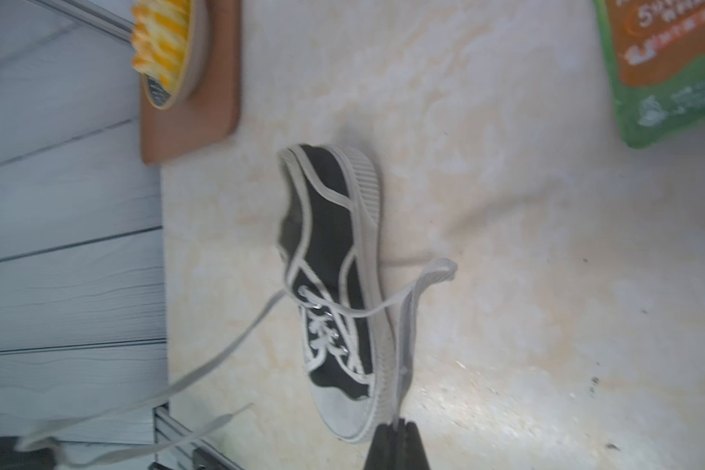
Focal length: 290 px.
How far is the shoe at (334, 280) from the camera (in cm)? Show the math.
Actual span ≈ 22.8 cm
Edges: (322, 146), (350, 442)
Span in the image = √((350 - 322)² + (442 - 146)²) = 297 px
Depth = focal length × actual span / span in the image = 290 × 22.8 / 297 = 22.3 cm
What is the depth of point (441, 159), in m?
0.228
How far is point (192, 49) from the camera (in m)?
0.400
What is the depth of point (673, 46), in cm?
14.4
